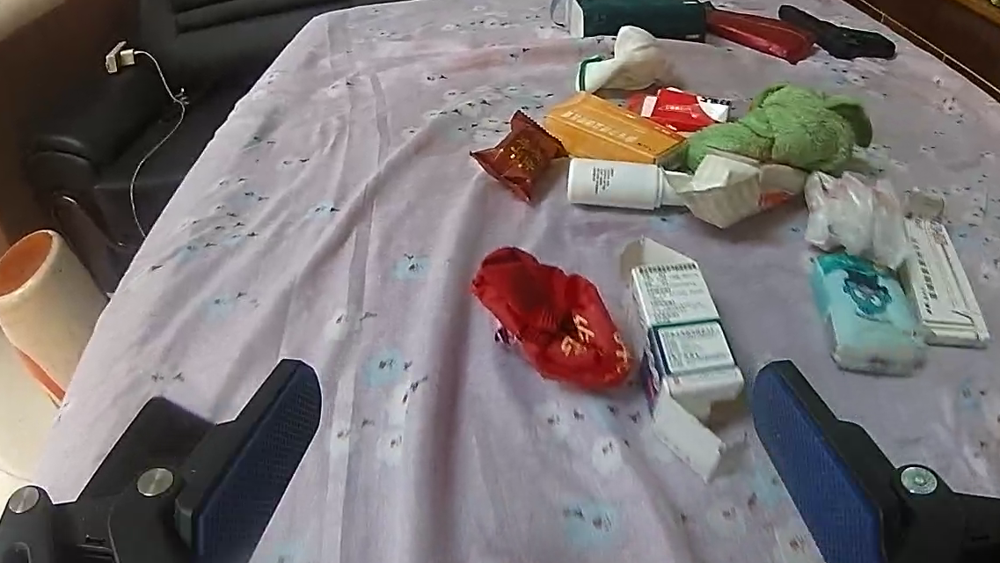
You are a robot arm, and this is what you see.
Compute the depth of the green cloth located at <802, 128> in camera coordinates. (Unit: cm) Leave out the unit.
32.4
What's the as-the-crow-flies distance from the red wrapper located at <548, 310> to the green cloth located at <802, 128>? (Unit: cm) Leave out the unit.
20.8
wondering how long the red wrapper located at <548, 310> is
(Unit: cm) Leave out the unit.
8.8
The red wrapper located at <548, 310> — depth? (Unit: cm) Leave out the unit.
26.1
